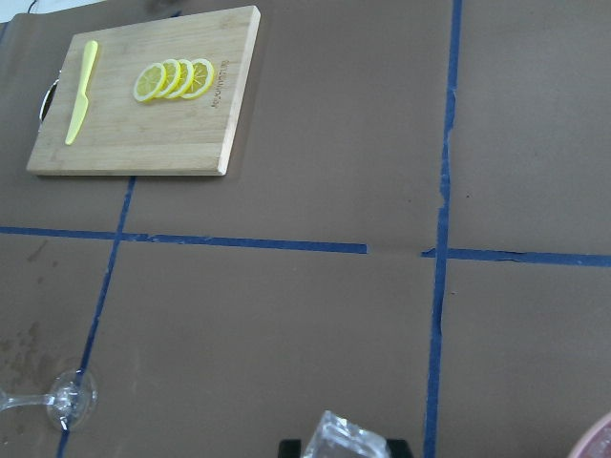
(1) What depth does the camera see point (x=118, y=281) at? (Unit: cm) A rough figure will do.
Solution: It's about 54cm away.
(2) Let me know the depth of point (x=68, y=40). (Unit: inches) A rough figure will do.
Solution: 29in from the camera.
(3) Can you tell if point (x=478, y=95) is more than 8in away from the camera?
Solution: Yes.
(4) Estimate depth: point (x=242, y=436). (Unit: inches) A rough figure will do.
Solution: I'd estimate 17in.
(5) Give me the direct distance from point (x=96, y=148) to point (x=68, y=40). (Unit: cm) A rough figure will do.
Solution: Close to 27cm.
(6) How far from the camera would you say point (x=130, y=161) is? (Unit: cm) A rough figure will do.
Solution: That's 57cm.
